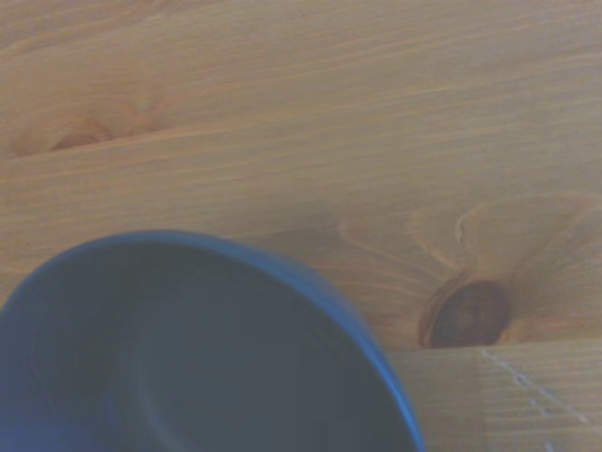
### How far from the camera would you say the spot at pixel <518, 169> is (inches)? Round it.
8 inches

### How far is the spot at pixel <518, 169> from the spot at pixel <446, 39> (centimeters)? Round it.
5 centimeters

